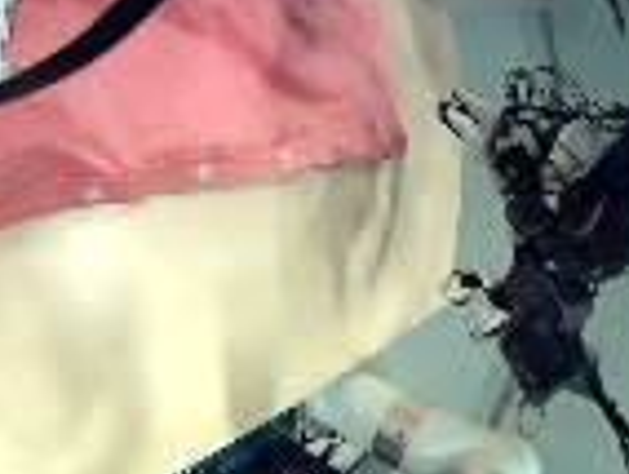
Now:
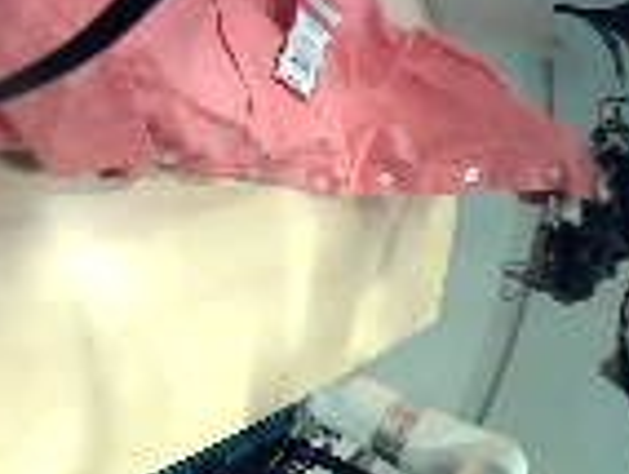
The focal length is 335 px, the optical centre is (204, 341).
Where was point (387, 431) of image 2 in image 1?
[388, 435]
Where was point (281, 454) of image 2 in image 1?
[283, 458]
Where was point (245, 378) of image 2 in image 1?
[226, 396]
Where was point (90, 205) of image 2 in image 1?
[28, 256]
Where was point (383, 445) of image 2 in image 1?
[385, 448]
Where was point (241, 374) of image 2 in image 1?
[220, 392]
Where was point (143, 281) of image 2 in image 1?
[96, 319]
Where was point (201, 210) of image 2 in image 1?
[149, 238]
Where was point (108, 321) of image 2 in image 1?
[66, 362]
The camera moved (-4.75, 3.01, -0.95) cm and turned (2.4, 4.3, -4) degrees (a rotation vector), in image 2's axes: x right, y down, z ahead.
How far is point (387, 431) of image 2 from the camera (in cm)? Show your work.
Match in image 1: (388, 435)
Lens distortion: too large to triangulate
Depth ~ 39.2 cm
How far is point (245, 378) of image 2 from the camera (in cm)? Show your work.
Match in image 1: (226, 396)
Lens distortion: small
With the camera's turn undone = (226, 396) rotated by (-2.4, -4.3, 4) degrees = (197, 411)
Parallax in x = 197 - 245 = -48 px
Pixels from centre = 197 - 204 = -7 px
Depth = (focal length * move right - pixels from centre * move ahead) / parallax = (335 * (-4.75) - (-7) * (-0.95)) / (-48) = (-1591.25 - 6.65) / (-48) = -1597.9 / (-48) = 33.3 cm
